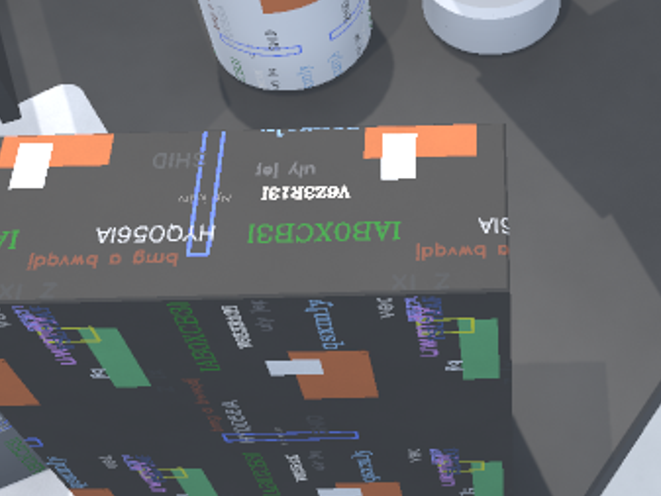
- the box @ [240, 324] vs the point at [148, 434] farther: The point at [148, 434]
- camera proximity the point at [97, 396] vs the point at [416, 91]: The point at [97, 396]
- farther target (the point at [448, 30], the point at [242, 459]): The point at [448, 30]
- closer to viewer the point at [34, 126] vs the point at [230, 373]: The point at [230, 373]
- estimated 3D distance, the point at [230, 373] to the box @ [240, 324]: 3 cm
